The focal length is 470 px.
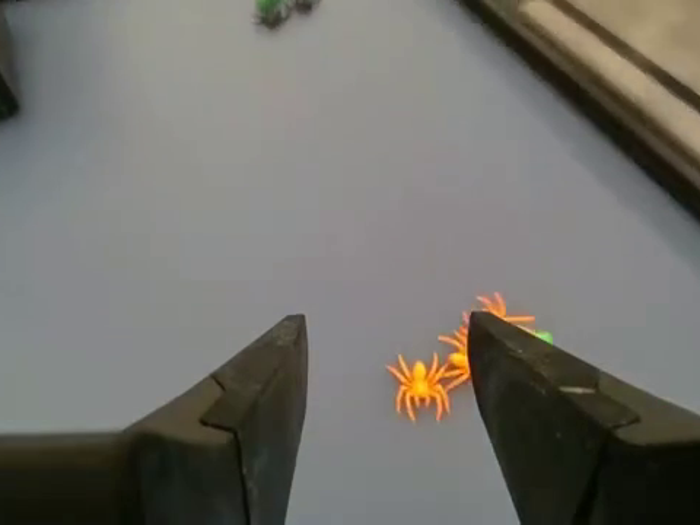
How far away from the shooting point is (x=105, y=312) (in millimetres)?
250

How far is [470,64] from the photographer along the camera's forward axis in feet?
1.14

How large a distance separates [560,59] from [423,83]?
0.10 meters

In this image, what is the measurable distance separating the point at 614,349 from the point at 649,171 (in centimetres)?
12.4

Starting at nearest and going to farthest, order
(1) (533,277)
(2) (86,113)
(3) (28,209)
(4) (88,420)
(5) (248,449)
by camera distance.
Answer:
(5) (248,449), (4) (88,420), (1) (533,277), (3) (28,209), (2) (86,113)

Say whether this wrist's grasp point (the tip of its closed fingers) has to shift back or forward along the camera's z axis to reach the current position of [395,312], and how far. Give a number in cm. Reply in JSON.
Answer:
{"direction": "forward", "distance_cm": 13.4}

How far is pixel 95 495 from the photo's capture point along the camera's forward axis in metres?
0.04

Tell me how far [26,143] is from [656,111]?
1.377 feet

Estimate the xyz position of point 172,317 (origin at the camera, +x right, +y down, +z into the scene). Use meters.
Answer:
(-0.093, 0.029, 0.248)

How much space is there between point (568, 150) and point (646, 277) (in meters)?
0.09

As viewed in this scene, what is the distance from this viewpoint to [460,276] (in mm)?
253

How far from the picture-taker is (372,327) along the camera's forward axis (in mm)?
240

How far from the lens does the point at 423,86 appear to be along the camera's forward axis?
13.22 inches

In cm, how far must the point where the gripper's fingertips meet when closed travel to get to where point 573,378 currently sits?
4.5

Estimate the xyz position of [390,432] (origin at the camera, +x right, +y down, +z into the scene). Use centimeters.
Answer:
(1.8, 7.6, 21.2)

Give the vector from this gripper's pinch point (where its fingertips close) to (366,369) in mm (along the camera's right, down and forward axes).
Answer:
(0, 34, 119)

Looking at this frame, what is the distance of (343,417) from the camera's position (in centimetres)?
21.7

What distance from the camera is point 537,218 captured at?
0.27 m

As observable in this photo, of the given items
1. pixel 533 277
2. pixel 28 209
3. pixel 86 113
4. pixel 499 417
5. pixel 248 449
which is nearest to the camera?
pixel 248 449

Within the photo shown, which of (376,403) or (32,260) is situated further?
(32,260)

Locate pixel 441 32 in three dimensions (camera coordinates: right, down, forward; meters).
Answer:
(0.071, -0.179, 0.368)

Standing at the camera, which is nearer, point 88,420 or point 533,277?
point 88,420

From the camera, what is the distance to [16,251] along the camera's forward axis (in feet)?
0.90

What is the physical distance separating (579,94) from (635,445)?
325 mm

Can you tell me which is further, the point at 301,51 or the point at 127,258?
the point at 301,51

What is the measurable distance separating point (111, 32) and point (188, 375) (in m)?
0.32

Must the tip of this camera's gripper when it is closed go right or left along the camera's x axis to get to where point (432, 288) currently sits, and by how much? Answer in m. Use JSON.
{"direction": "right", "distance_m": 0.035}
